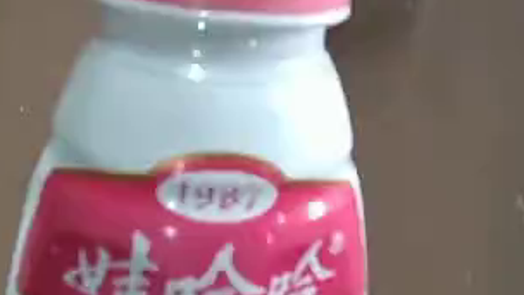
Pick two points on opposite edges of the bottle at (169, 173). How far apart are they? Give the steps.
Actual span ≈ 4.6 cm
Endpoints: (37, 166), (357, 183)
Span in the image = sqrt((357 - 37)^2 + (183 - 166)^2) = 320 px
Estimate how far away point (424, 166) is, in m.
0.34
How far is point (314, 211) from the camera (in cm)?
9.0
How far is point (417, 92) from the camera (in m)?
0.35
